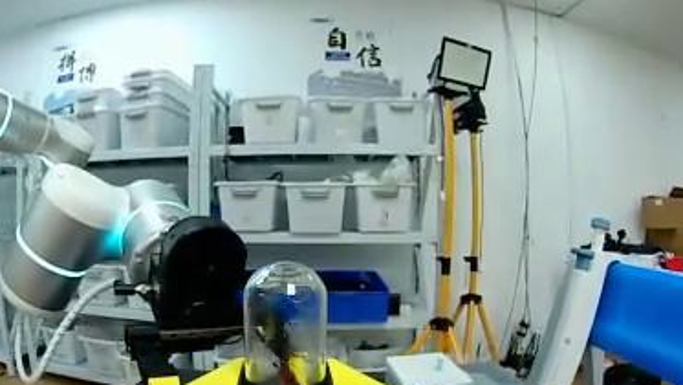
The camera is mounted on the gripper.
### Tell me how far into the scene the white box at column 249, row 202 sits, measured from the camera. I need it in meters. No need to be exact.
about 1.8 metres

### In this image, is the white box at column 249, row 202 narrower than 0.5 metres? Reply YES or NO.
YES

